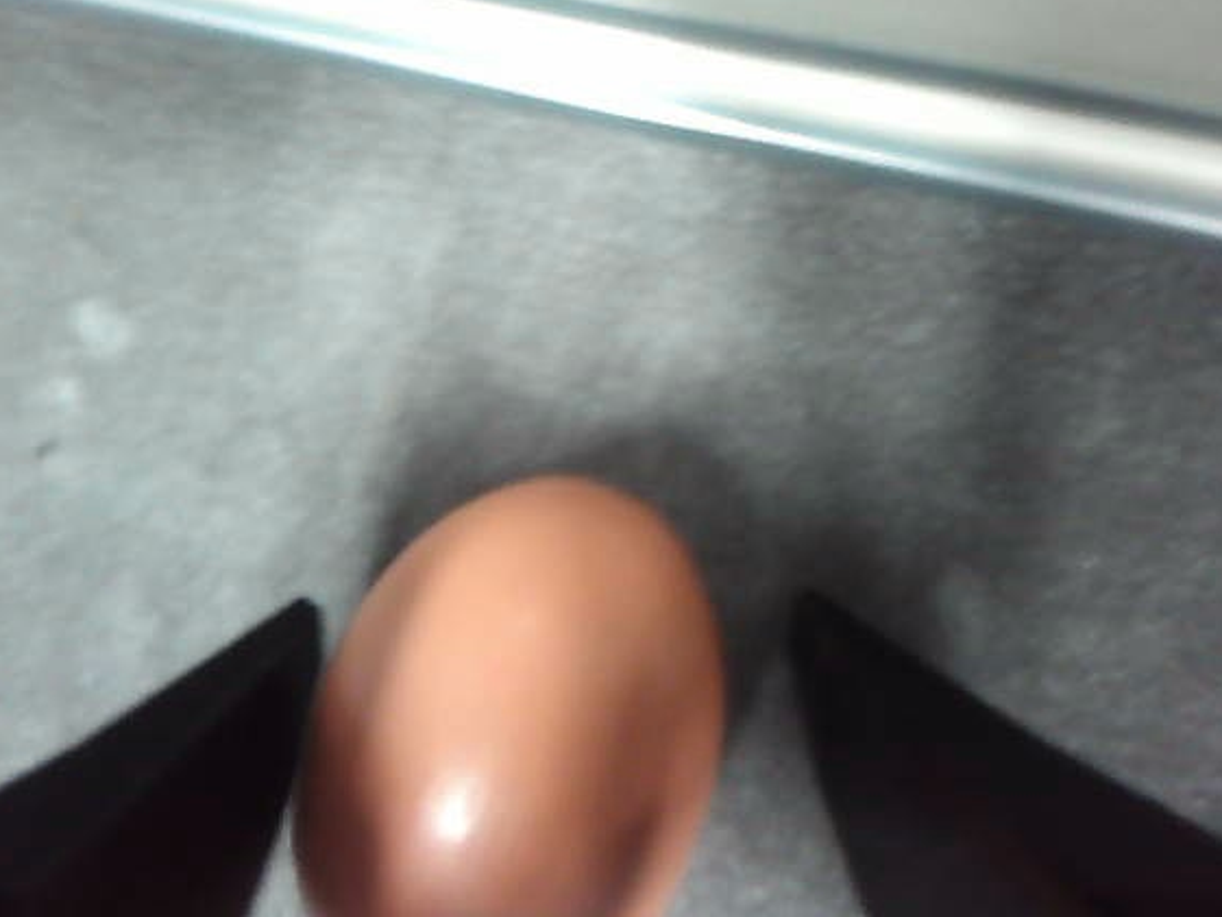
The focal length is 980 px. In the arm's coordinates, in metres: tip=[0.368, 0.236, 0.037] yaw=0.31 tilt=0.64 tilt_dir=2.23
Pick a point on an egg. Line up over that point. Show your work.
Egg: at (519, 726)
Spot straight below the gripper: (560, 627)
Offset right in the picture ≈ 0.004 m
Offset up in the picture ≈ -0.008 m
Picture right, in the arm's axes = (cos(yaw), sin(yaw)) = (cos(0.31), sin(0.31)) = (0.952, 0.305)
Picture up, in the arm's axes = (-sin(yaw), cos(yaw)) = (-0.305, 0.952)
Move = offset right × picture right + offset up × picture up = 0.004 × (0.952, 0.305) + (-0.008) × (-0.305, 0.952) = (0.006, -0.006) m
New position = tip + move = (0.368, 0.236) + (0.006, -0.006) = (0.374, 0.230) m
Length of the move = √(0.006² + (-0.006)²) = 0.008 m
Lined up before the move (within 0.02 m)? 0.008 < 0.02, so yes
